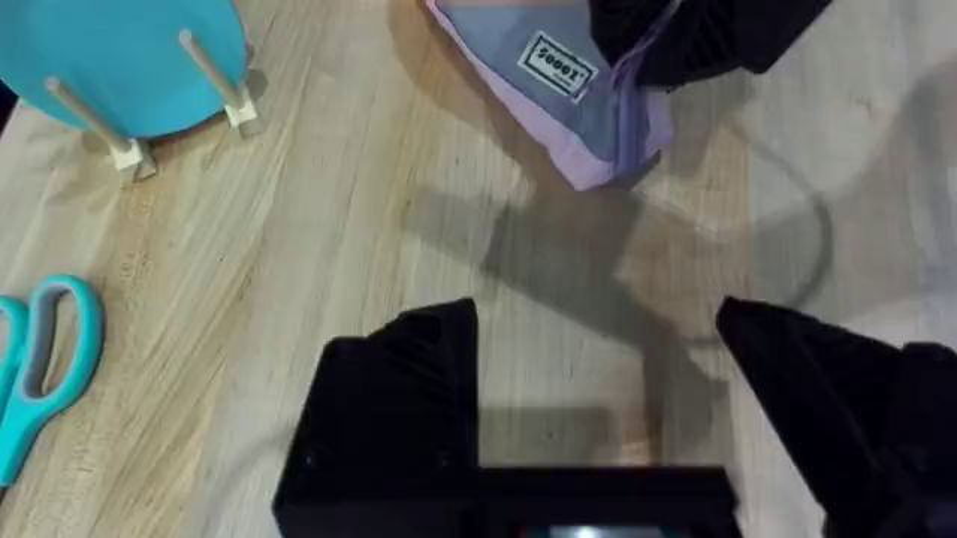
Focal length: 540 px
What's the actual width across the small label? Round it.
2 cm
